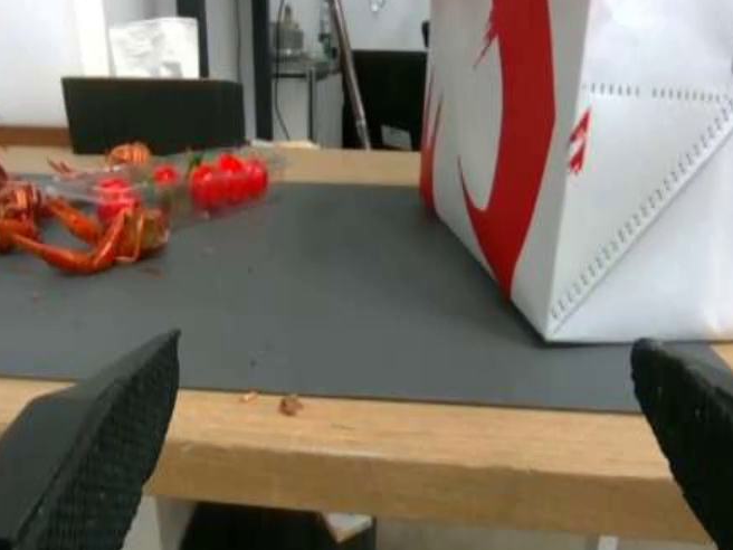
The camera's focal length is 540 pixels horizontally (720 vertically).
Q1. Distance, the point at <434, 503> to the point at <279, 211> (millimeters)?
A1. My estimate is 342 mm.

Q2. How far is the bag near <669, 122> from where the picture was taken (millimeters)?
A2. Around 260 mm.

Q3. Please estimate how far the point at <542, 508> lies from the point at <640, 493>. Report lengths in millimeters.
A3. approx 35 mm

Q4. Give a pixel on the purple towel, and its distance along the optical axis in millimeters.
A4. I can't find the purple towel in this picture.

